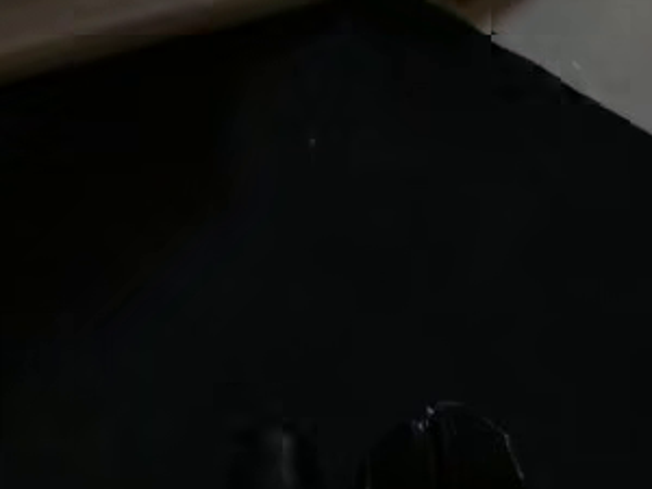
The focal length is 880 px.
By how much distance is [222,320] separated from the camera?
65.6 centimetres

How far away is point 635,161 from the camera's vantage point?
66.9cm

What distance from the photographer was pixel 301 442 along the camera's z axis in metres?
0.64

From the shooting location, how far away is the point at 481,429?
0.09 meters

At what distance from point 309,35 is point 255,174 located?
117 mm

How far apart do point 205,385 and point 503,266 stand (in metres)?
0.24

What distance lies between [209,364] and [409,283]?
6.37 inches

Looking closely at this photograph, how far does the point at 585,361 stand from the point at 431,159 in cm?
19.3

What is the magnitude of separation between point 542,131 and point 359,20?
16.6cm

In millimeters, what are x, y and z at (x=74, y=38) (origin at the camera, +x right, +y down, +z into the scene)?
(-172, -141, 604)

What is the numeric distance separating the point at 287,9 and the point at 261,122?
9.2cm

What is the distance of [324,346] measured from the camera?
65.3cm

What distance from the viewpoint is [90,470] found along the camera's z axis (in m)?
0.64

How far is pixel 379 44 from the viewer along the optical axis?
0.68 metres

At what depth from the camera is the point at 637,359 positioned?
2.131 feet

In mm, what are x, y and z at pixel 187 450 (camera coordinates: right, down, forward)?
(-102, 153, 643)

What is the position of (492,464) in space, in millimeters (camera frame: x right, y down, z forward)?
(17, 23, 88)

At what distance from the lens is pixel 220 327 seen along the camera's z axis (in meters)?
0.66
